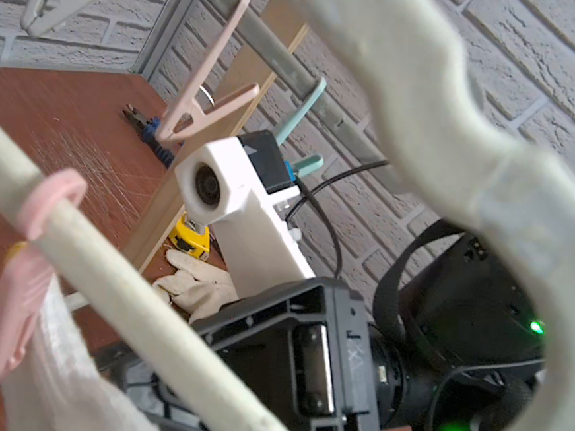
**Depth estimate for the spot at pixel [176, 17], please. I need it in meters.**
about 0.791 metres

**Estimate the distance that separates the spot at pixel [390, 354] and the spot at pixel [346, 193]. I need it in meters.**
about 0.531 metres

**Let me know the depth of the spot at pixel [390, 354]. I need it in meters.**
about 0.236 metres

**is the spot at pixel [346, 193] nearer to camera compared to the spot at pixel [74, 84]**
no

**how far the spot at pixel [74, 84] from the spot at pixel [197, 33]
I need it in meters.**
about 0.262 metres

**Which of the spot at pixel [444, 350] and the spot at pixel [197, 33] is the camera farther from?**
the spot at pixel [197, 33]

